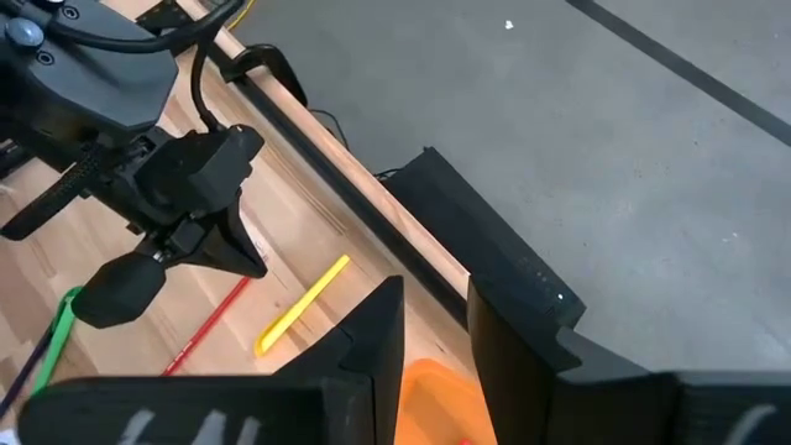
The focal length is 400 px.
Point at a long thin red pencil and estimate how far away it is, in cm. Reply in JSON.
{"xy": [174, 365], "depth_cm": 42.1}
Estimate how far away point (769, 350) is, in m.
1.168
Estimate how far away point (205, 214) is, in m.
0.327
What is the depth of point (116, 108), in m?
0.238
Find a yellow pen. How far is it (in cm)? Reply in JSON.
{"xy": [273, 333], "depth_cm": 42.2}
